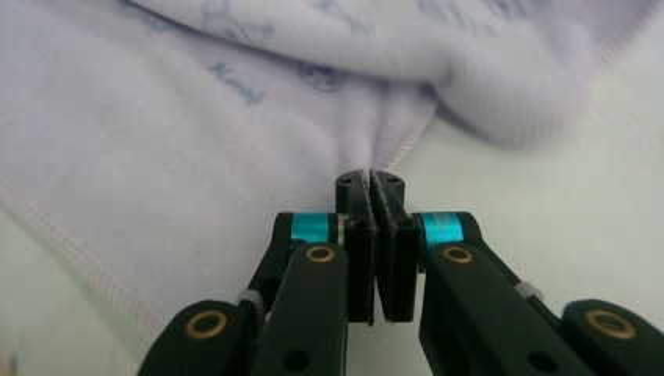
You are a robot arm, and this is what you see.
* **the point at [594, 133] z distance from camera:** 0.129 m
* **the point at [606, 80] ↔ the point at [636, 77] distance:** 0.013 m
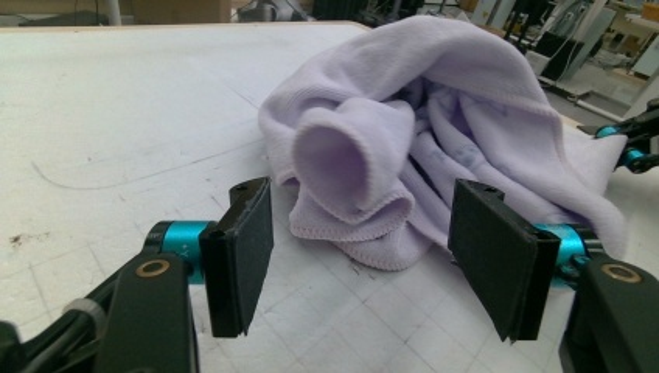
* **the point at [2, 184] z distance from camera:** 0.160 m
* **the point at [67, 78] ↔ the point at [404, 322] distance:** 0.283 m
